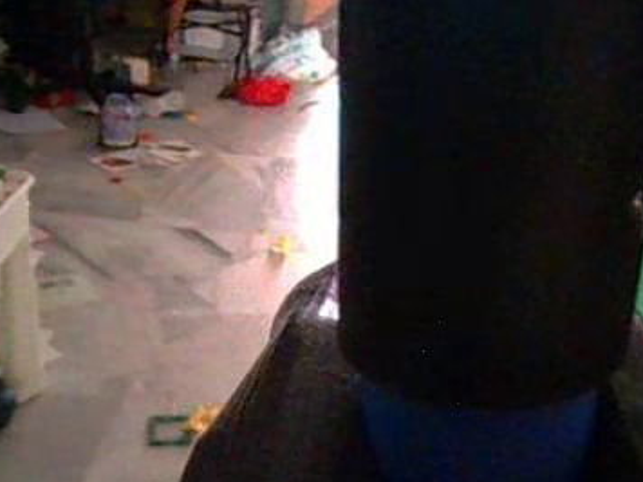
**Tell me the distance from the camera to the spot at (15,228). Answer in a sentence.**
By my estimate, the spot at (15,228) is 1149mm from the camera.

**Camera distance of the spot at (342,434)? Answer in a sentence.**
The camera sees the spot at (342,434) at a depth of 64mm.

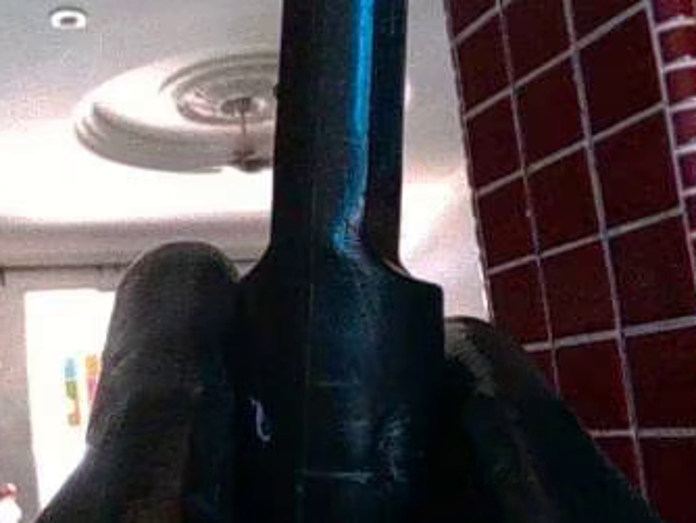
**Tell me the distance from the camera to the spot at (549,157). Answer in a sentence.**
By my estimate, the spot at (549,157) is 498mm from the camera.

**Camera distance of the spot at (359,238)? Answer in a sentence.**
The camera sees the spot at (359,238) at a depth of 78mm.

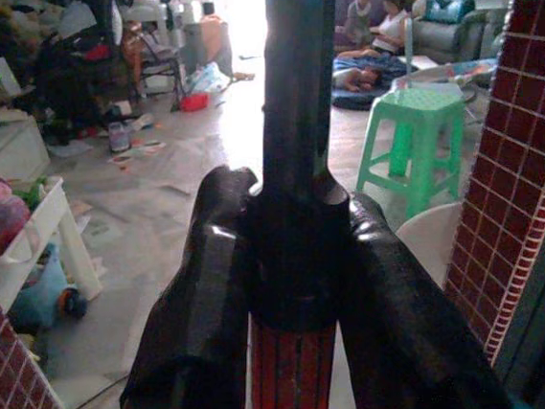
**Tell me the distance from the camera to the spot at (537,128). Answer in a sentence.**
By my estimate, the spot at (537,128) is 582mm from the camera.

**Camera distance of the spot at (285,354)? Answer in a sentence.**
The camera sees the spot at (285,354) at a depth of 88mm.

